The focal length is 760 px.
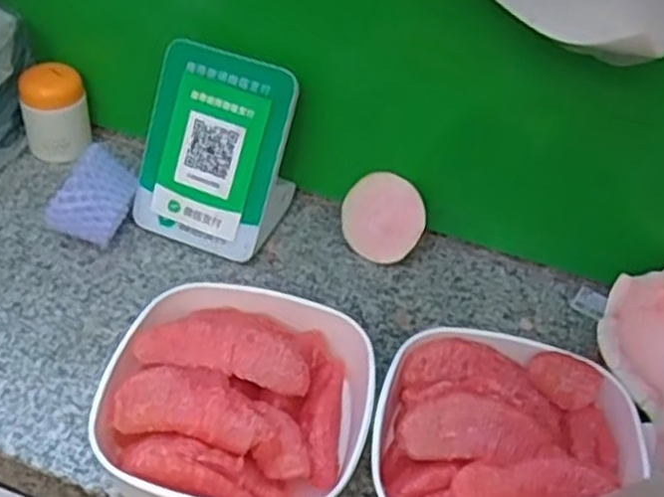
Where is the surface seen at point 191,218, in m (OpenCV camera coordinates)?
(-0.115, -0.025, 0.622)

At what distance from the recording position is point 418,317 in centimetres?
60.3

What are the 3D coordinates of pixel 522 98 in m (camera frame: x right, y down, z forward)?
(0.144, -0.113, 0.575)

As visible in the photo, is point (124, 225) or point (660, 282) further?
point (124, 225)

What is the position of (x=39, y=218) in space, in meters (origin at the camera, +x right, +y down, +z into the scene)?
(-0.249, -0.026, 0.642)

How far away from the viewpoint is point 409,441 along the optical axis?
0.456 m

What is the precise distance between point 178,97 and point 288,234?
0.147 meters

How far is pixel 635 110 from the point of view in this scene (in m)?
0.544

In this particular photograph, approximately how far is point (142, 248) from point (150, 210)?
32mm

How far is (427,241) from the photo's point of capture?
0.662m

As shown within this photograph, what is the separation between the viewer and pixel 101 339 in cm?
55.7

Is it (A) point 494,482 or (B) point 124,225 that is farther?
(B) point 124,225

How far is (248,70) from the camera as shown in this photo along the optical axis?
1.932ft

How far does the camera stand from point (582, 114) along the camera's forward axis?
56.6cm

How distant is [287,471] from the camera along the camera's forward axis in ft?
1.469

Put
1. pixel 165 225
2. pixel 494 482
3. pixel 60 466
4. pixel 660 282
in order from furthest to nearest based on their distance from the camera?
pixel 165 225
pixel 660 282
pixel 60 466
pixel 494 482

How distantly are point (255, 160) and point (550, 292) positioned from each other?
0.268 meters

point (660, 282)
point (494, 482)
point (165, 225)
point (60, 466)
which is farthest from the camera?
point (165, 225)

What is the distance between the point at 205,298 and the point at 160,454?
5.13 inches

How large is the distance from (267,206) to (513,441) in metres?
0.273

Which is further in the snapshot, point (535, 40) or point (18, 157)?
point (18, 157)

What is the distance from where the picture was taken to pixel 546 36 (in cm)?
49.1

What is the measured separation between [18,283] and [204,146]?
18.0 cm
